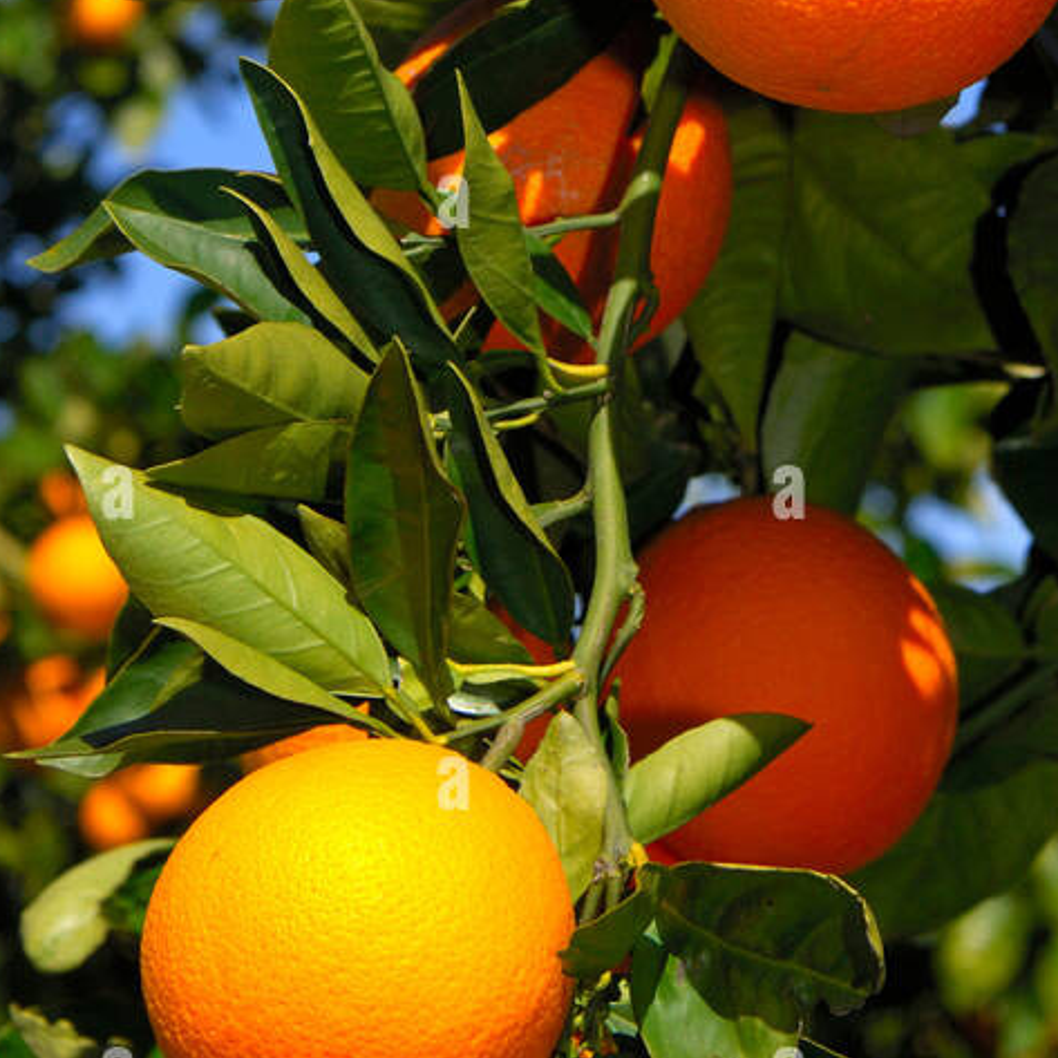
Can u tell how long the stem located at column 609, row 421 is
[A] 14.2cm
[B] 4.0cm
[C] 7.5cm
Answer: [A]
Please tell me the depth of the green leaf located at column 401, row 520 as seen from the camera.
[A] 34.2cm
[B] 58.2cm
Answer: [B]
